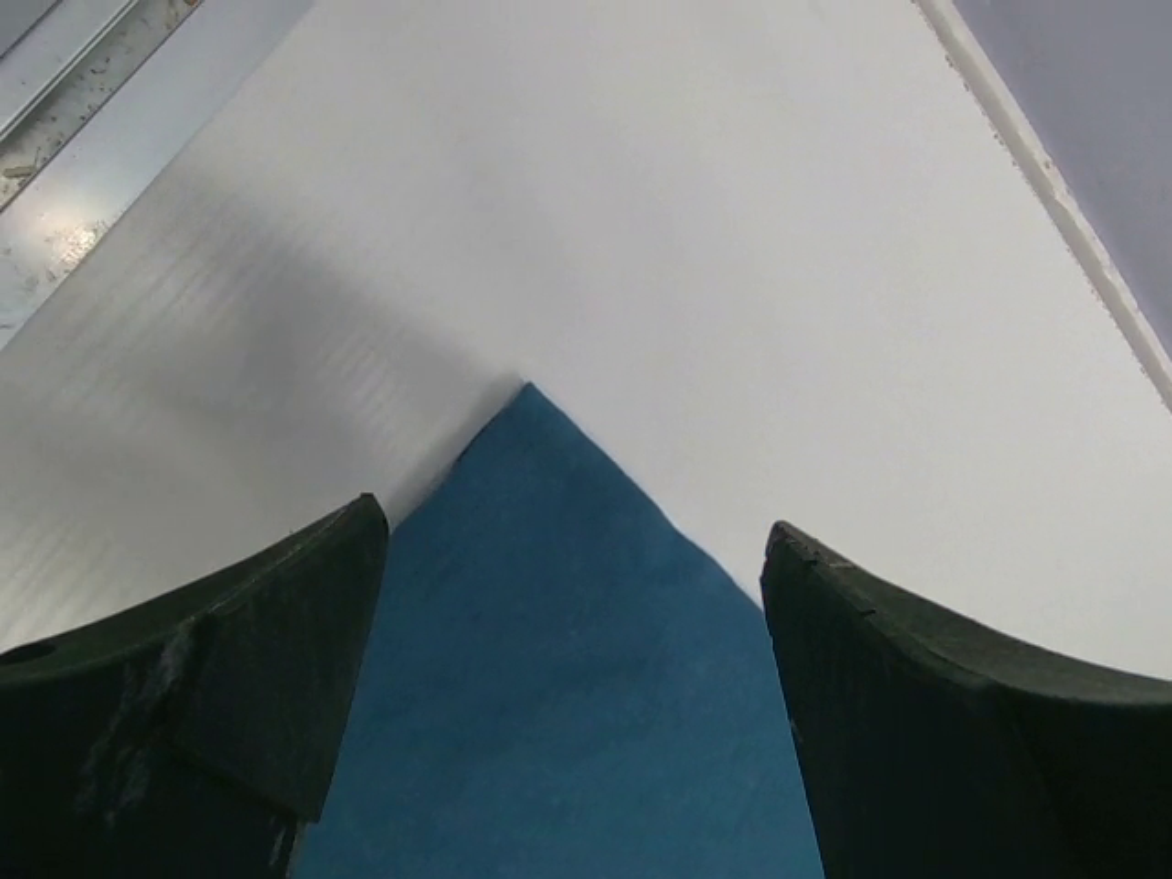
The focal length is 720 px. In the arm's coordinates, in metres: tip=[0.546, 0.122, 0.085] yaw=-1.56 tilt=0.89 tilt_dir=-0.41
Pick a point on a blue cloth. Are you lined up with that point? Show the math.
Blue cloth: pixel (568, 715)
Where the gripper would land if lowered straight down: (476, 500)
Offset right in the picture: about 0.028 m
Offset up in the picture: about -0.068 m
Picture right, in the arm's axes = (cos(yaw), sin(yaw)) = (cos(-1.56), sin(-1.56)) = (0.011, -1.000)
Picture up, in the arm's axes = (-sin(yaw), cos(yaw)) = (1.000, 0.011)
Move = offset right * picture right + offset up * picture up = 0.028 * (0.011, -1.000) + (-0.068) * (1.000, 0.011) = (-0.068, -0.029) m
New position = tip + move = (0.546, 0.122) + (-0.068, -0.029) = (0.478, 0.093) m
Distance to move = sqrt((-0.068)^2 + (-0.029)^2) = 0.074 m
Lined up (within 0.02 m)? 0.074 >= 0.02, so no
